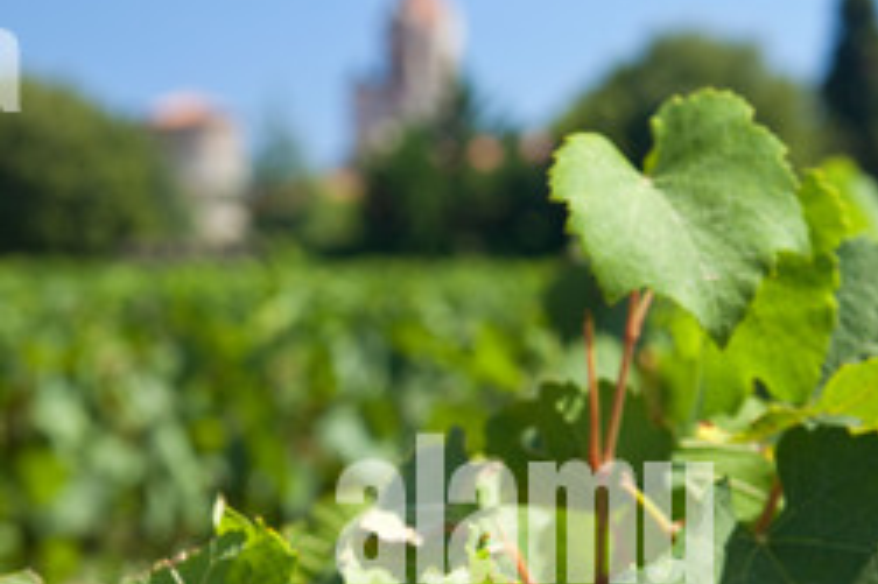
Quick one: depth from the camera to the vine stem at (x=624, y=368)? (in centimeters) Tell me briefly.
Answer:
Close to 82.9cm.
